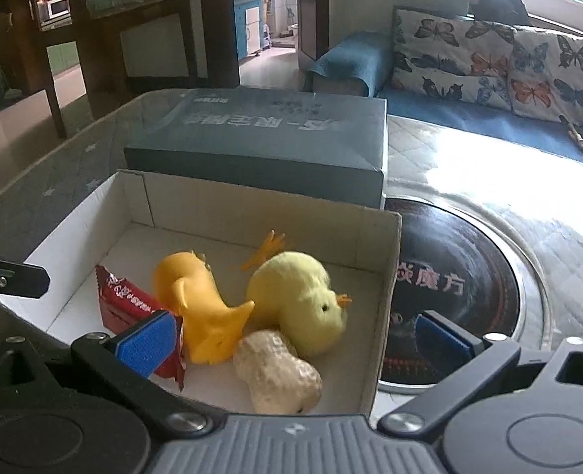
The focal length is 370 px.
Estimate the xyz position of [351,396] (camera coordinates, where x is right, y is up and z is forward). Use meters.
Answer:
(0.042, -0.112, 0.241)

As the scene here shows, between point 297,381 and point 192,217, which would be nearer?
point 297,381

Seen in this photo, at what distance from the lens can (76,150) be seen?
53.2cm

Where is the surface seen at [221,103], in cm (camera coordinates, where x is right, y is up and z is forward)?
(-9.2, 17.5, 46.0)

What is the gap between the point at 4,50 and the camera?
8.800 ft

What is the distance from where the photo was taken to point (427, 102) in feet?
4.466

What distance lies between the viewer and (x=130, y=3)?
1.968m

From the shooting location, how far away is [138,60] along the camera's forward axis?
2299 mm

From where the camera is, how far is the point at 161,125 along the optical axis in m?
0.415

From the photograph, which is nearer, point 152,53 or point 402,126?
point 402,126

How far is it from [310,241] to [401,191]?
16.0 centimetres

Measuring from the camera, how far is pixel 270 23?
339.3 cm

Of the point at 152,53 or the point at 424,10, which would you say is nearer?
the point at 424,10

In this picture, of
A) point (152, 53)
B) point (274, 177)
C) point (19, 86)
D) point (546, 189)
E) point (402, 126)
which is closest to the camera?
point (274, 177)

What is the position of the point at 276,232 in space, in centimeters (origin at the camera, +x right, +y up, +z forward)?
(-1.3, 0.4, 33.1)

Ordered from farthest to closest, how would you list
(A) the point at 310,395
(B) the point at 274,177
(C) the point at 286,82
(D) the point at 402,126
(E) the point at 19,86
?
1. (E) the point at 19,86
2. (C) the point at 286,82
3. (D) the point at 402,126
4. (B) the point at 274,177
5. (A) the point at 310,395

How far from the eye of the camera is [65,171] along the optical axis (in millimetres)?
484

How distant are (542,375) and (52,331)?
354 mm

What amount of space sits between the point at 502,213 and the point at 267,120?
0.300 m

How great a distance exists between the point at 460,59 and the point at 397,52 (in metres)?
0.303

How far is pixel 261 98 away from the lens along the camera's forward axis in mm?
470

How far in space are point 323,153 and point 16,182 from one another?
19.39 inches

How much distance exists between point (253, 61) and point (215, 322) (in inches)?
124.78
